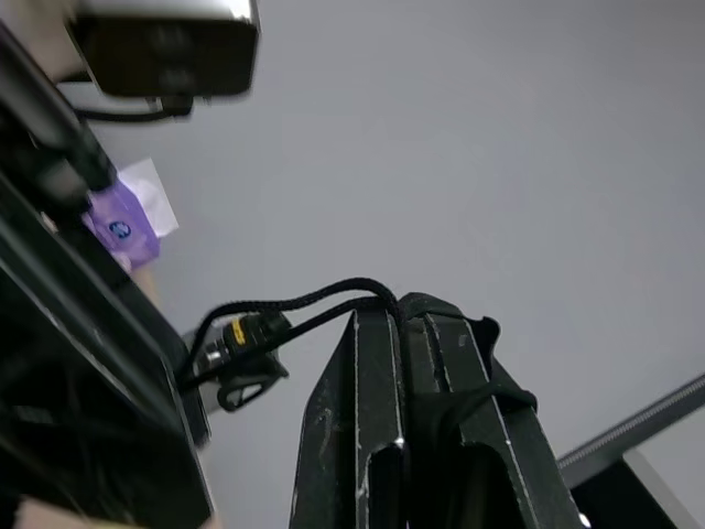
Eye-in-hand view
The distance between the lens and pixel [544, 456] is 6.1 cm.
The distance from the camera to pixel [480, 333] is 7.9 cm.
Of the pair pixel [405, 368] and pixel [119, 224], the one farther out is pixel [119, 224].
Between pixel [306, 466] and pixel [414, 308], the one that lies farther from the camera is pixel [414, 308].
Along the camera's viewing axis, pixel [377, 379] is 6.7 cm out.
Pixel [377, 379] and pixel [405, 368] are 0.7 cm apart.
